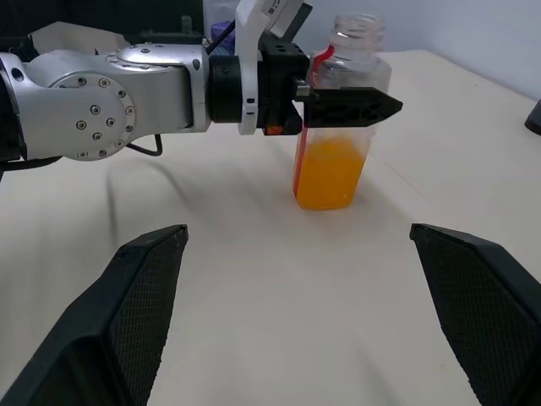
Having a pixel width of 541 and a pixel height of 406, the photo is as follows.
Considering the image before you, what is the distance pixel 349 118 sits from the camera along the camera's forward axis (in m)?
0.252

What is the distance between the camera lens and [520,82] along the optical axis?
1.935 ft

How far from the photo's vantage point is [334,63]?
0.733 ft

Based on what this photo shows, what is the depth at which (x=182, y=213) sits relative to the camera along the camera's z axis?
0.294 m

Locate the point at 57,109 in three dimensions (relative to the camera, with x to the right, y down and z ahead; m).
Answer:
(-0.122, -0.055, 0.188)

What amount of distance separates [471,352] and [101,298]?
0.080 metres

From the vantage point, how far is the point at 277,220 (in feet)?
0.978

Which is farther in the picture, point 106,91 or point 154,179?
point 154,179

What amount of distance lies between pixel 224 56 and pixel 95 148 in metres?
0.109

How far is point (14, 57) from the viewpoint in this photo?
0.183 metres

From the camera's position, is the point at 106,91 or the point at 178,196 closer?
the point at 106,91

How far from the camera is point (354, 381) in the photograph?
0.200 m

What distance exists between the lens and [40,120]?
0.611 ft

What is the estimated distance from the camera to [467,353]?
0.076 metres

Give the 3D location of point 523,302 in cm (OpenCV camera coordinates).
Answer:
(4.7, 1.8, 6.1)

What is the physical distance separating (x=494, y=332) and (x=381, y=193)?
0.285m

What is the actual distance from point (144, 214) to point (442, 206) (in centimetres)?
28.8

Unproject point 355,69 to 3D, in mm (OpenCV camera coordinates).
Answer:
(60, -93, 226)

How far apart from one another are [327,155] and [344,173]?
2.9 cm

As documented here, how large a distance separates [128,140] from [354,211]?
0.206 metres
